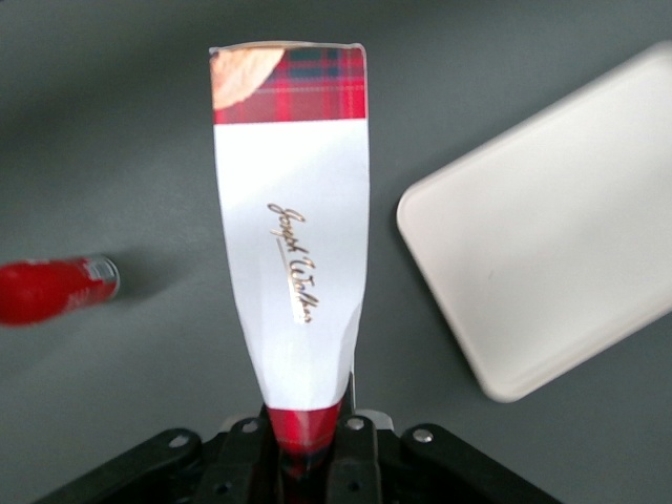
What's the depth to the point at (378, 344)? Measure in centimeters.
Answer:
42.9
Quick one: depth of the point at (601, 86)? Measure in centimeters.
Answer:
43.3
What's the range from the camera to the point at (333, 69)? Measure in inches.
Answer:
4.0
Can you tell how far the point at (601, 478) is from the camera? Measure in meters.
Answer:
0.437
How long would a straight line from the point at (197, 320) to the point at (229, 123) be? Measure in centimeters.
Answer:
34.4
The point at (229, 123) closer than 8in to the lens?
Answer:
yes
